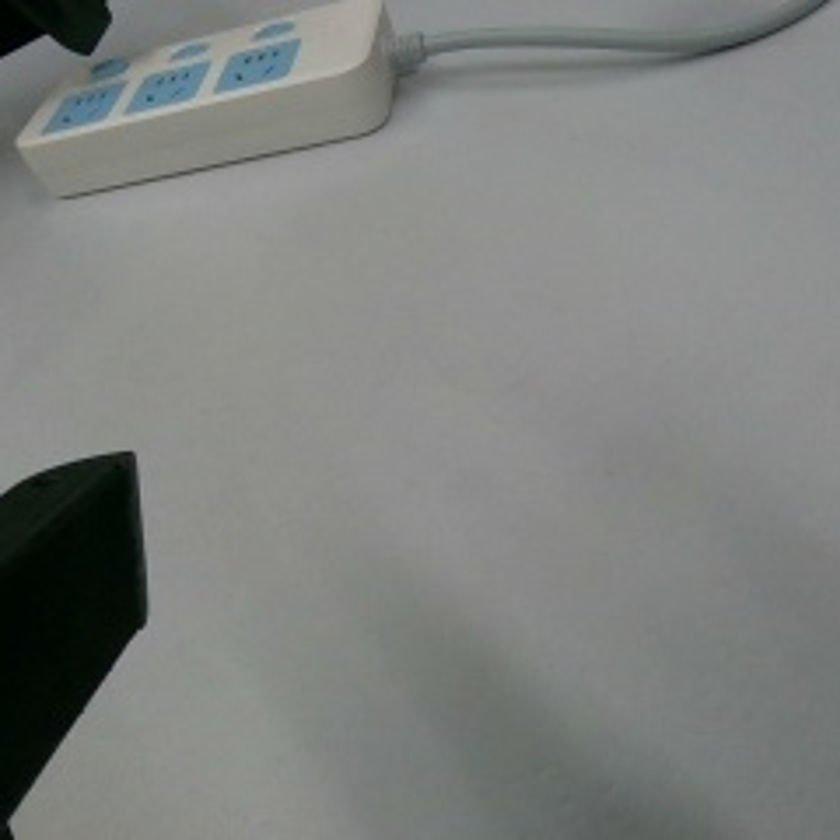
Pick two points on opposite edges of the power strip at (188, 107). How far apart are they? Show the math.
Physical size: about 16.5 cm
Edges: (19, 149), (389, 58)
Size in the image = sqrt((389 - 19)^2 + (149 - 58)^2) = 381 px
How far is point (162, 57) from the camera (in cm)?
34.5
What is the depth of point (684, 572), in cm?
16.6
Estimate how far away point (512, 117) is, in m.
0.288
